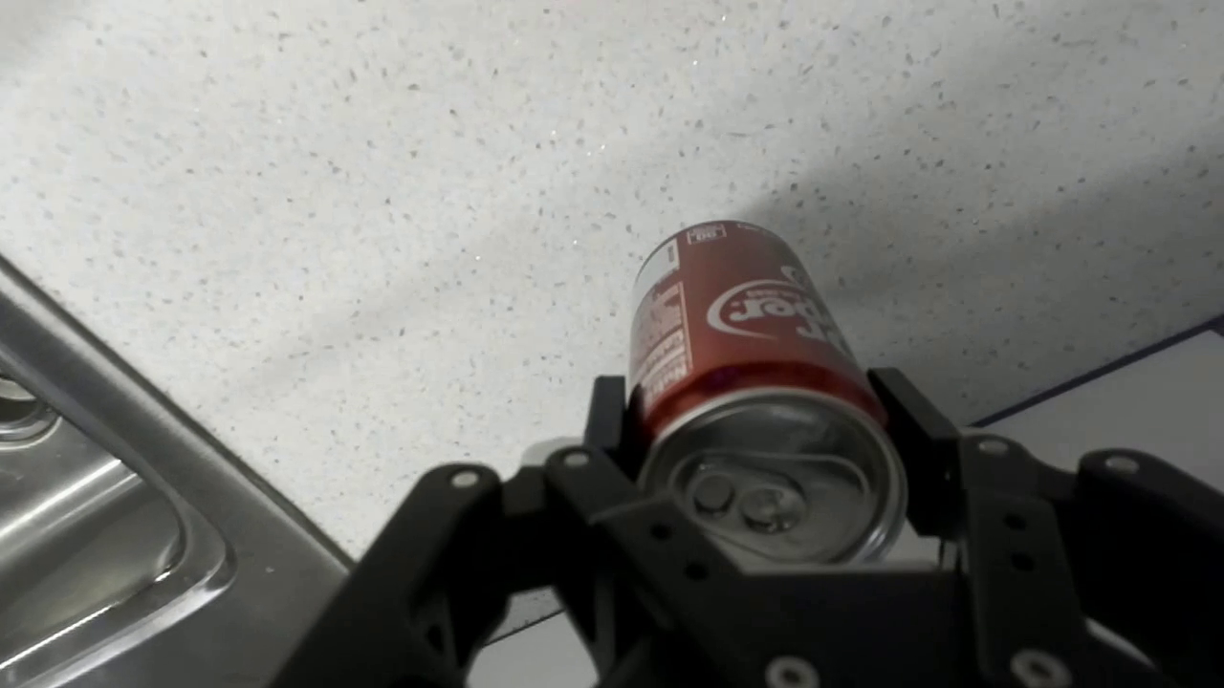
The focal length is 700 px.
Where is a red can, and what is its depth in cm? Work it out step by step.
Position in the image: (775, 464)
Endpoints: (633, 408), (867, 381)
Span in the image = √((867 − 633)² + (408 − 381)²) = 236 px
Real span ≈ 4.8 cm
Distance from the camera = focal length × real span ÷ span in the image = 700 × 4.8 ÷ 236 = 14.2 cm
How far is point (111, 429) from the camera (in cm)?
31.0
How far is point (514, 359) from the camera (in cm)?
29.6
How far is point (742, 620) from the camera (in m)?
0.076
